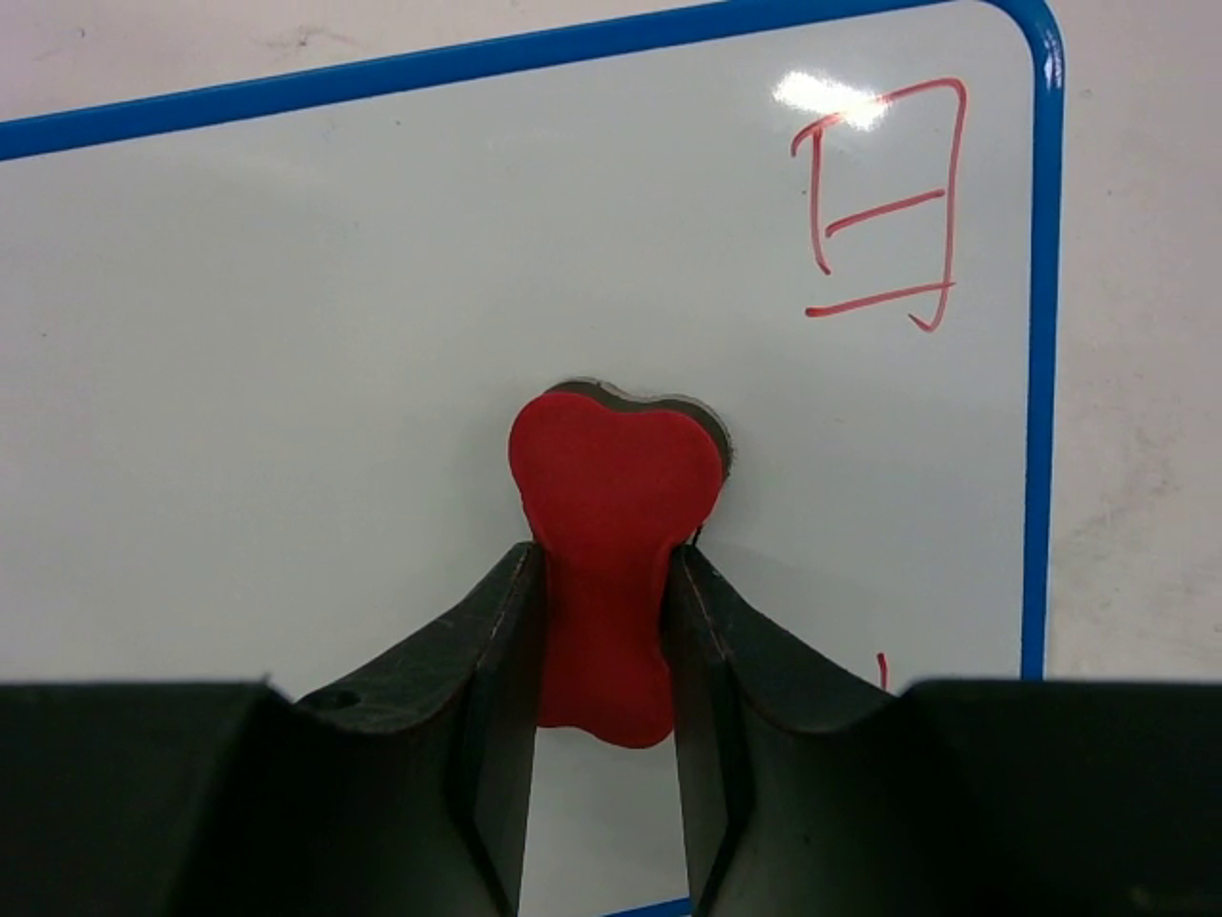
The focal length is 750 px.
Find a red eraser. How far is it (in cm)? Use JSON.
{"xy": [617, 472], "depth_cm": 13.0}
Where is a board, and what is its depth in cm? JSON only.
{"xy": [294, 295], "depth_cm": 13.3}
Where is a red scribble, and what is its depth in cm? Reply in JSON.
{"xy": [812, 132], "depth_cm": 13.7}
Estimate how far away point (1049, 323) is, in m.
0.158
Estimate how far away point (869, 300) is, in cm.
15.0
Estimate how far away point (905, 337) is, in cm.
15.4
